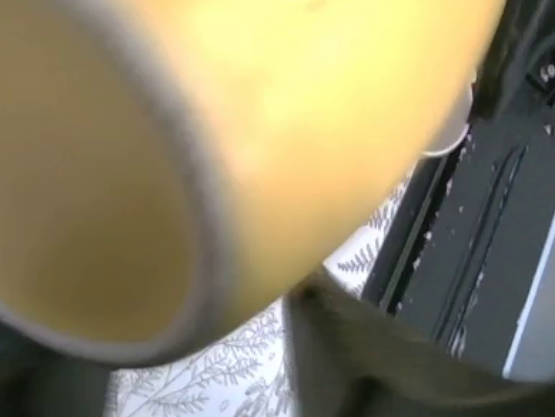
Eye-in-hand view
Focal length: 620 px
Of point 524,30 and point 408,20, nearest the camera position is point 408,20.
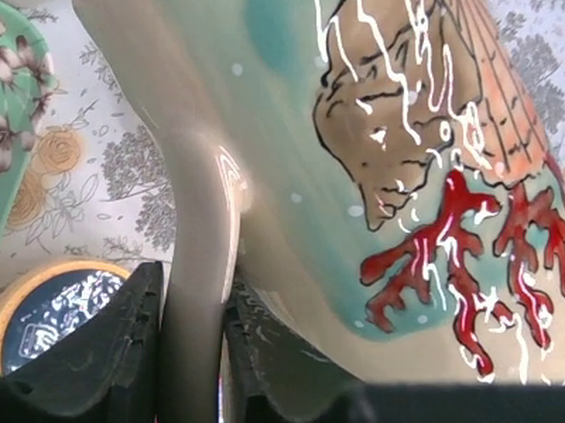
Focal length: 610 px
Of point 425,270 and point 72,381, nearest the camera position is point 72,381.
